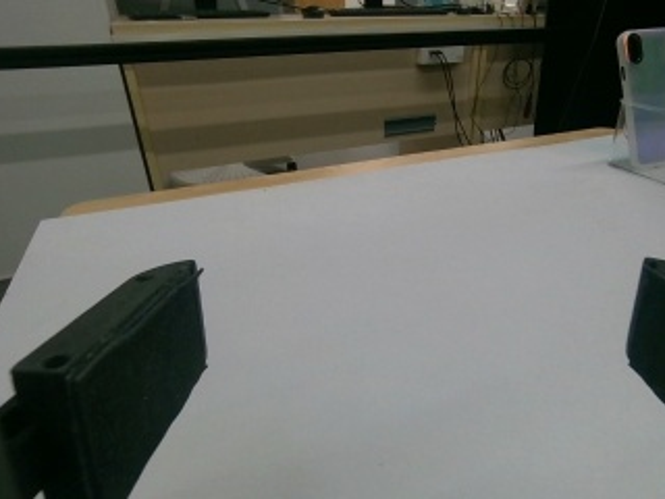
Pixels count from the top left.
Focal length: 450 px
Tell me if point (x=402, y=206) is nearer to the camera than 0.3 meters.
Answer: no
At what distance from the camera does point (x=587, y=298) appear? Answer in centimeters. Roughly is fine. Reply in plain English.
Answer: Along the camera's viewing axis, point (x=587, y=298) is 28 centimeters out.
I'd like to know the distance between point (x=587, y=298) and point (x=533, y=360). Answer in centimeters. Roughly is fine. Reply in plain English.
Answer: Point (x=587, y=298) and point (x=533, y=360) sit about 8 centimeters from each other.
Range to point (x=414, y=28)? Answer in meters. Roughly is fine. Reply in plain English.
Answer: Point (x=414, y=28) is at a depth of 1.47 meters.
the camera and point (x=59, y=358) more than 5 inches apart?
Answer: no
